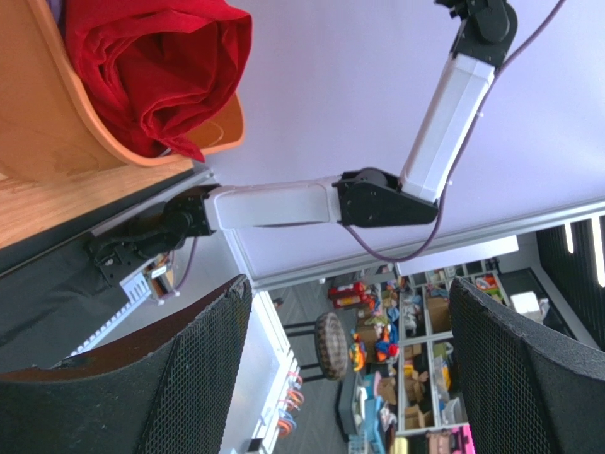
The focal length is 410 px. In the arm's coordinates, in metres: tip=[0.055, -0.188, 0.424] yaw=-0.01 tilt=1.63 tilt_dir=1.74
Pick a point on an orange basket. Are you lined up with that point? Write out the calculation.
Orange basket: at (45, 142)
Where the gripper would land, going straight down: left of the image
Error right in the image: about -0.023 m, ignoring height (the point only appears right of the landing spot because of the viewpoint)
Error up in the image: about 0.273 m
Image right, in the arm's axes = (cos(yaw), sin(yaw)) = (cos(-0.01), sin(-0.01)) = (1.000, -0.010)
Image up, in the arm's axes = (-sin(yaw), cos(yaw)) = (0.010, 1.000)
Move = error right * image right + error up * image up = -0.023 * (1.000, -0.010) + 0.273 * (0.010, 1.000) = (-0.020, 0.273) m
Goal = tip + move = (0.055, -0.188) + (-0.020, 0.273) = (0.035, 0.085) m
Distance to move = sqrt((-0.020)^2 + 0.273^2) = 0.274 m
Lined up (within 0.02 m)? 0.274 >= 0.02, so no
